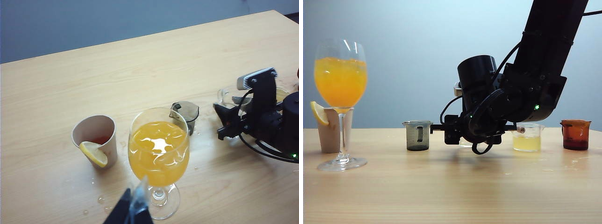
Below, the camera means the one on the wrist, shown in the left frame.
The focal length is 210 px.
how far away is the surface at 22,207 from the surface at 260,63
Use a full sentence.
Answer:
A straight line from the surface at 260,63 to the surface at 22,207 would be 685 mm long.
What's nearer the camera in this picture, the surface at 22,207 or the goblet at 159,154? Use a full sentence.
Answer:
In the comparison between the surface at 22,207 and the goblet at 159,154, the closer to the camera is the goblet at 159,154.
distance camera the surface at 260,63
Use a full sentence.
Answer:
The z-distance from the camera to the surface at 260,63 is 632 mm.
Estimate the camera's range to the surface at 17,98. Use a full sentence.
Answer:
Measured from the camera, the surface at 17,98 is 563 mm away.
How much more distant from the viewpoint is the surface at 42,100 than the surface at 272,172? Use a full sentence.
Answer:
With the surface at 272,172 set to zero depth, the surface at 42,100 sits at 150 mm.
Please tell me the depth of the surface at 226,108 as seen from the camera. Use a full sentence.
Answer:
The camera is separated from the surface at 226,108 by 437 mm.
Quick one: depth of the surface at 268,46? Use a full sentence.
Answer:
The distance from the camera to the surface at 268,46 is 687 mm.
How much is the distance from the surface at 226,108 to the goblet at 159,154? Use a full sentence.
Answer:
The Euclidean distance from the surface at 226,108 to the goblet at 159,154 measures 265 mm.
